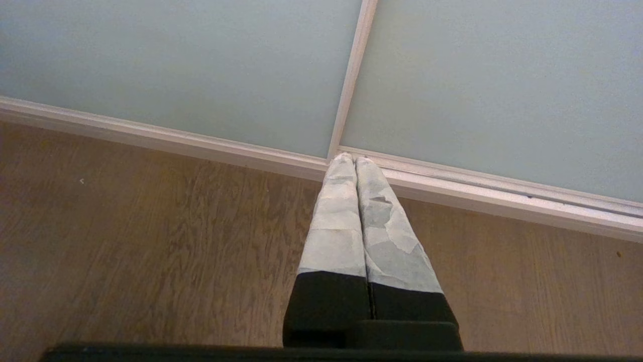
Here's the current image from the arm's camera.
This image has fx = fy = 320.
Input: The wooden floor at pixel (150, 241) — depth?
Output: 701 mm
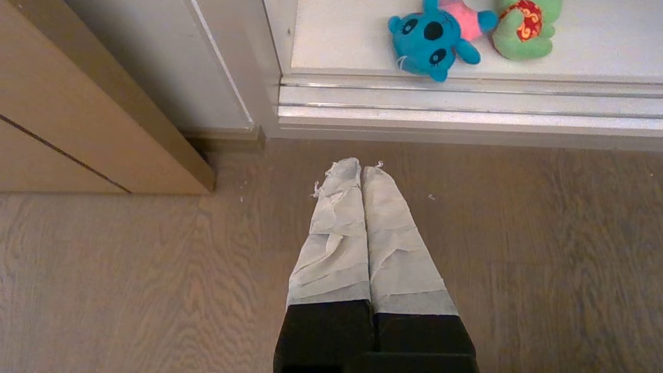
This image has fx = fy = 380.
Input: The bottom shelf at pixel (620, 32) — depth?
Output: 754 mm
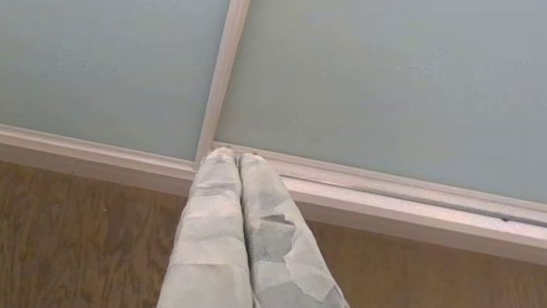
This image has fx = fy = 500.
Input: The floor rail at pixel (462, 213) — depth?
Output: 819 mm
